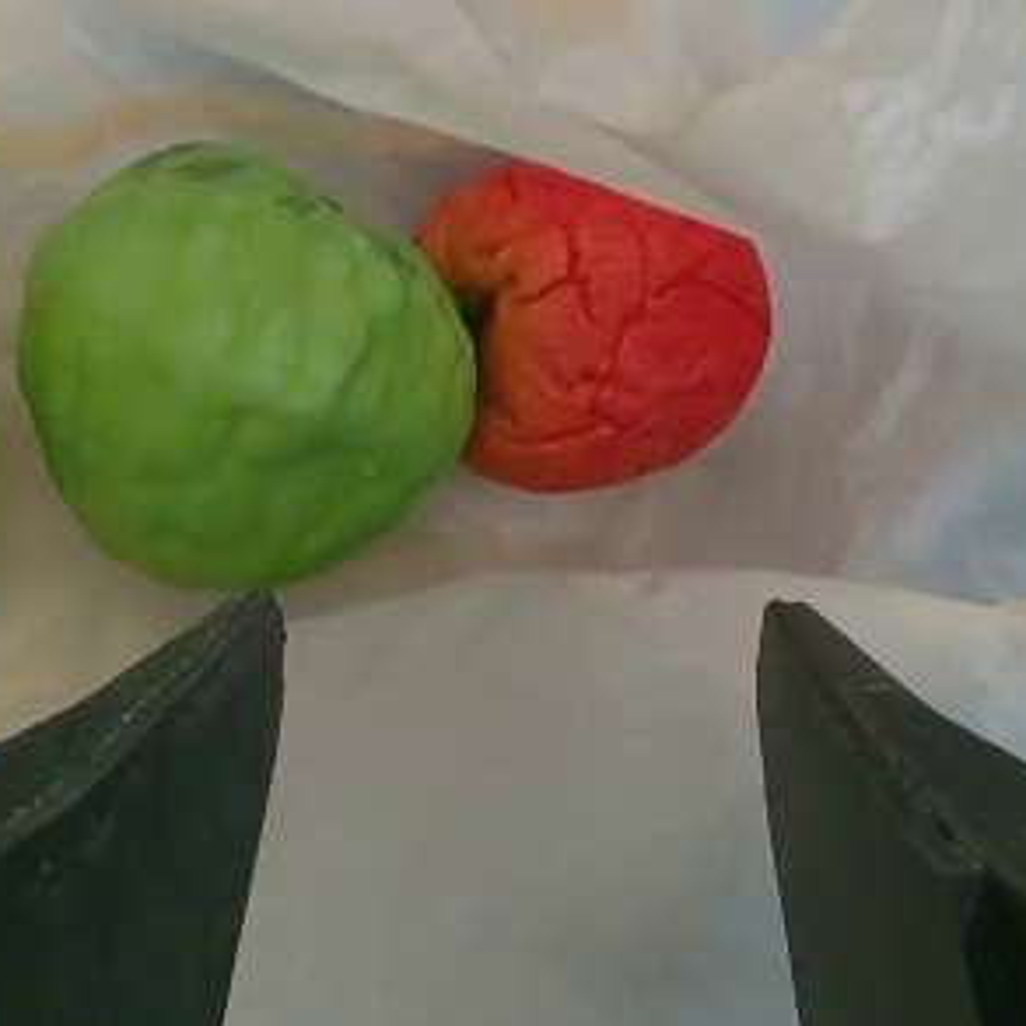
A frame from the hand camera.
To guard the red fruit seen at (618, 309) against a sideways collision with the bumpy green fruit seen at (243, 362), on which side of the red fruit seen at (618, 309) should a bumper go, left or right?
left

An arrow drawn on the photo from the red fruit seen at (618, 309) to the bumpy green fruit seen at (243, 362) points which way horizontally, left or right?
left

